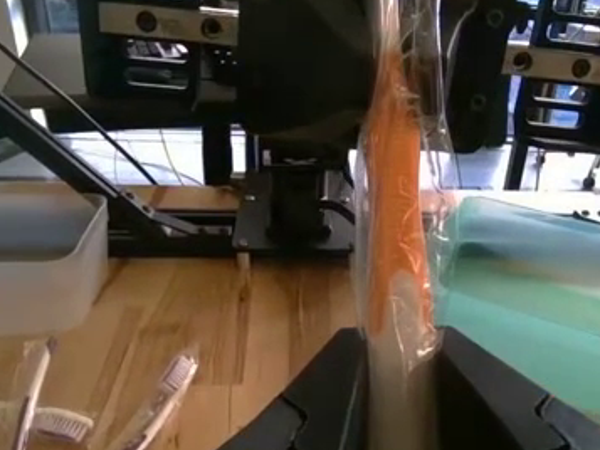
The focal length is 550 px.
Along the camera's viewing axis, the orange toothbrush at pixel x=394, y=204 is 103 mm out.
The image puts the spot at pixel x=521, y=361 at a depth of 362 mm.
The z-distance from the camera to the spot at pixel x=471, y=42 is 177 mm.
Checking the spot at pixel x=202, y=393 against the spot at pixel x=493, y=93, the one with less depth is the spot at pixel x=493, y=93.
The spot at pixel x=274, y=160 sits 520 mm from the camera.
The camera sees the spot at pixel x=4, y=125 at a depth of 476 mm.
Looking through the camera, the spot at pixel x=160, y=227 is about 527 mm away.
